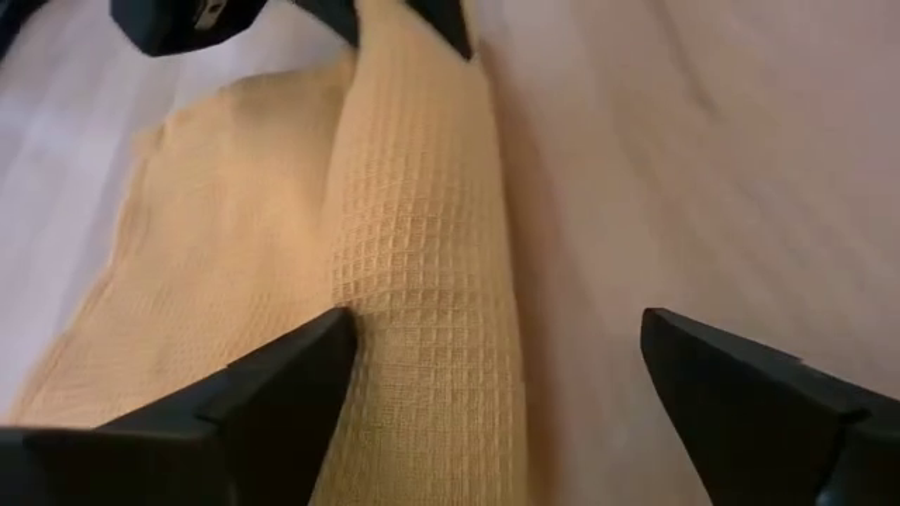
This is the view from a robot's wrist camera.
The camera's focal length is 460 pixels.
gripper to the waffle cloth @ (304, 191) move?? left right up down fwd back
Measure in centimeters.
left by 7.2 centimeters / up by 1.7 centimeters / forward by 9.0 centimeters

